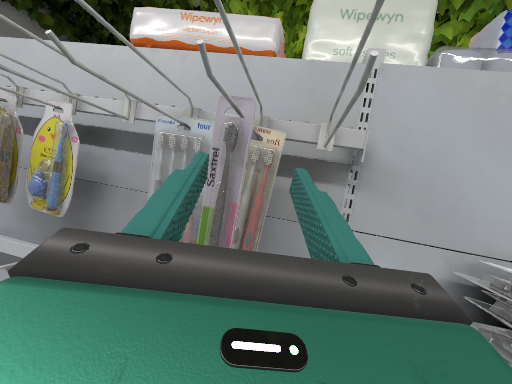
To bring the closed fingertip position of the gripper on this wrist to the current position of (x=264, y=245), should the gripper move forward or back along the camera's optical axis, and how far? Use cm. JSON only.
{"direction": "forward", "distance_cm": 25.4}

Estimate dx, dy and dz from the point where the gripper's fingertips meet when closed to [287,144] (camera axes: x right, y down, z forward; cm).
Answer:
(6.6, -7.5, 24.4)

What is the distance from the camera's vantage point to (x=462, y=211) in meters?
0.399

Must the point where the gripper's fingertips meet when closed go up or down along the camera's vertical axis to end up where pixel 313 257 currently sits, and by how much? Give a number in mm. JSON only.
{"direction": "down", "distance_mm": 54}

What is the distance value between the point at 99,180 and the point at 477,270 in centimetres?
76.1

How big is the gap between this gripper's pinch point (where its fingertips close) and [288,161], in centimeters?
25.7

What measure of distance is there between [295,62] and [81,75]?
48.4 centimetres

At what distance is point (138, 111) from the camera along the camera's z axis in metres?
0.435

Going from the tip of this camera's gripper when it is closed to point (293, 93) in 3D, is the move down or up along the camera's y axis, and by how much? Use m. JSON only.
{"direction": "up", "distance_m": 0.173}

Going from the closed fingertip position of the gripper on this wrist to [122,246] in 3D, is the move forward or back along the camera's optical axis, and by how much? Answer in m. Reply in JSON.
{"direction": "back", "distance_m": 0.136}

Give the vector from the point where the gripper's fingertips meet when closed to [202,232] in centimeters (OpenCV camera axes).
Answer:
(-5.7, 6.4, 6.1)

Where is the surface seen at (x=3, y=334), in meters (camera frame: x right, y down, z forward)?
(-0.048, 0.027, 0.045)

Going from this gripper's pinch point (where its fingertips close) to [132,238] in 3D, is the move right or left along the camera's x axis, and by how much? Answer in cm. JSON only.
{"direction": "left", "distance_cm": 3.5}

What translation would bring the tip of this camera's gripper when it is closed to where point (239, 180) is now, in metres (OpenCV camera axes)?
(-0.013, 0.004, 0.047)

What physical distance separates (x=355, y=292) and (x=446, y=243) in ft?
1.485

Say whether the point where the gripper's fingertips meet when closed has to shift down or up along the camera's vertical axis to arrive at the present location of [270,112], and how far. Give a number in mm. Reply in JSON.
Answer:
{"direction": "up", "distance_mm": 139}

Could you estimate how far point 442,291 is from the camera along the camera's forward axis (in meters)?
0.078

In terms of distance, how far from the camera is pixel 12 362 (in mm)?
41

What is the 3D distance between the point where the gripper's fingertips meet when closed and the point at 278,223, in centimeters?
26.6

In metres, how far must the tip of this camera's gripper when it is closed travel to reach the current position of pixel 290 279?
0.144
